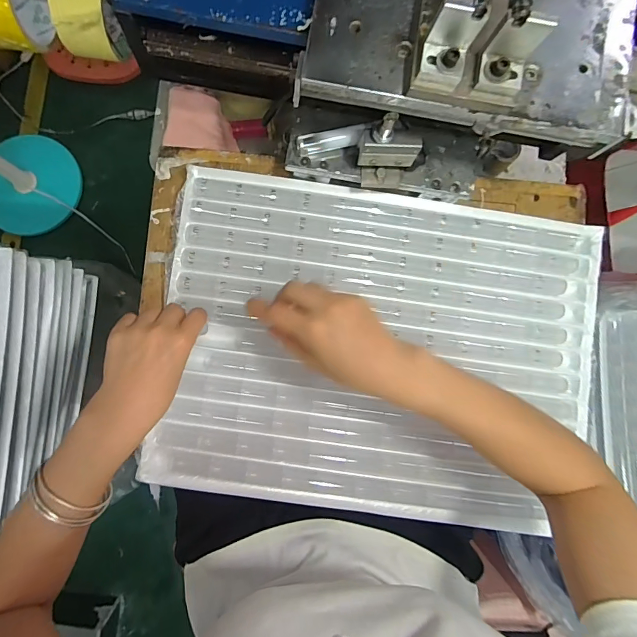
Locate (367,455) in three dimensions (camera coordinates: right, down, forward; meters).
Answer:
(0.048, 0.143, 0.415)

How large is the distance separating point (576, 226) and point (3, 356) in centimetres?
70.0

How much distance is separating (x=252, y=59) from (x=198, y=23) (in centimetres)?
5.8

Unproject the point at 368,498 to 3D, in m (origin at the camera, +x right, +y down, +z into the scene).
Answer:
(0.049, 0.186, 0.414)

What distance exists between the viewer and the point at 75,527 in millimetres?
284

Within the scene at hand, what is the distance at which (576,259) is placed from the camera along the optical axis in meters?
0.454

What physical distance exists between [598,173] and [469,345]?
12.30 inches

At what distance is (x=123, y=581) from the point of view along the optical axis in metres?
0.962

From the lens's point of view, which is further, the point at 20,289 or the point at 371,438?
the point at 20,289

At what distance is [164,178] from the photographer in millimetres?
414

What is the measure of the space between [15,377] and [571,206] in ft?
2.384

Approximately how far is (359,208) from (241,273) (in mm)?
148

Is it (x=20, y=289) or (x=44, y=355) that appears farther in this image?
(x=44, y=355)

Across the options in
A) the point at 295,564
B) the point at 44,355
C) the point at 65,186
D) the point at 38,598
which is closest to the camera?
the point at 38,598

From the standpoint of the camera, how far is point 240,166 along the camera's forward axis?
1.403ft

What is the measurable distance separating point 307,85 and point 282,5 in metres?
0.081

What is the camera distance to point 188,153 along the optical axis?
0.418 m

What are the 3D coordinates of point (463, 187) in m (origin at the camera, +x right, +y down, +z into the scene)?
(0.149, -0.139, 0.418)

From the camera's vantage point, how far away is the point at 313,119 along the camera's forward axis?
0.404 metres

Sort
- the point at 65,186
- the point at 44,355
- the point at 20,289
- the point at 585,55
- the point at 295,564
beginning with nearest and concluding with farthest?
1. the point at 585,55
2. the point at 295,564
3. the point at 20,289
4. the point at 44,355
5. the point at 65,186

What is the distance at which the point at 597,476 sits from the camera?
31.8 cm

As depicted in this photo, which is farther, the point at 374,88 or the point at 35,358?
the point at 35,358

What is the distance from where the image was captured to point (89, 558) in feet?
3.088
